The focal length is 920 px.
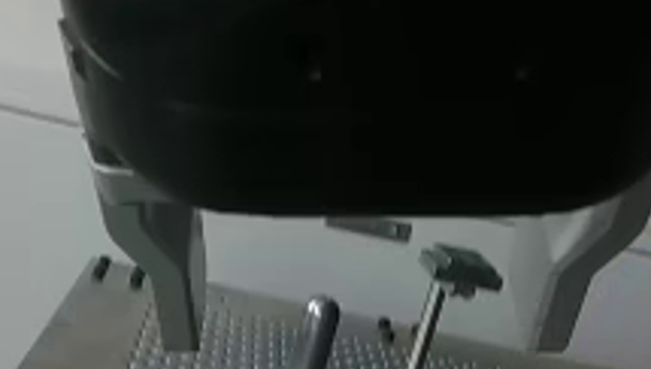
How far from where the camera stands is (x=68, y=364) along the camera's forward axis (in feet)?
1.797

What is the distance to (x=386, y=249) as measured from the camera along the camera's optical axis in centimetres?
124.1

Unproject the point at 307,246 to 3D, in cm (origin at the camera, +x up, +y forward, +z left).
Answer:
(-8.3, 123.6, 2.4)

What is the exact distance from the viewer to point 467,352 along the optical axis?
0.759 m

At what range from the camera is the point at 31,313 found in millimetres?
1231

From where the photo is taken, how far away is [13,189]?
1.192 metres

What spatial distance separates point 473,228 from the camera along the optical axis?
4.087 feet

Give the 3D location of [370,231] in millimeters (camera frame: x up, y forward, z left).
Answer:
(-63, 1234, -61)

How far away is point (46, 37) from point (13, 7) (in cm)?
6.2

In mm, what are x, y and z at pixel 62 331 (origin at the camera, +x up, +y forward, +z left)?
(-96, 596, 174)

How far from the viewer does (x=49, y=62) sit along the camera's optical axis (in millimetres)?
1398

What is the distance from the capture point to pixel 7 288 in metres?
1.221

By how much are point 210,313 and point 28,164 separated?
1.925 ft

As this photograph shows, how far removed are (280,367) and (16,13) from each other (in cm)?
94.5

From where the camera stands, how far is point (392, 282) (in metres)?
1.250

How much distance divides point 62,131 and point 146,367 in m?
0.673

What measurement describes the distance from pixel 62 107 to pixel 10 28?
0.837 ft
